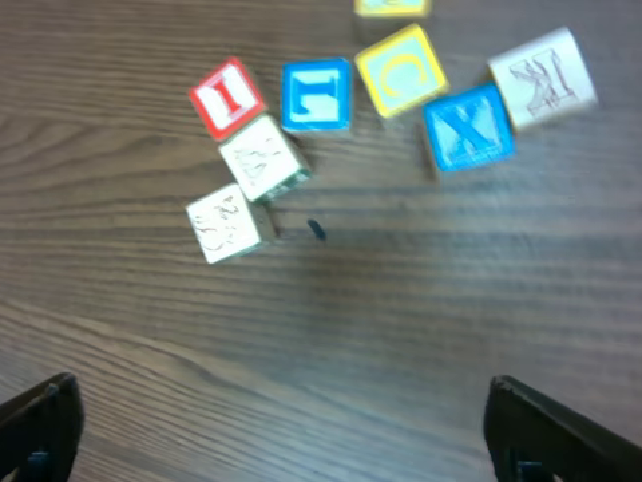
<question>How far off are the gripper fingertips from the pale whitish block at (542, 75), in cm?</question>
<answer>15.9 cm</answer>
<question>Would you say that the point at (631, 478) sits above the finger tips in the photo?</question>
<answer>no</answer>
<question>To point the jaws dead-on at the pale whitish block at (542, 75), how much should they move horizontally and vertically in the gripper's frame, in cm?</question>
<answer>10.1 cm to the right and 5.9 cm up</answer>
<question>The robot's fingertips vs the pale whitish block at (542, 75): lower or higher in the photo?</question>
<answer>lower</answer>
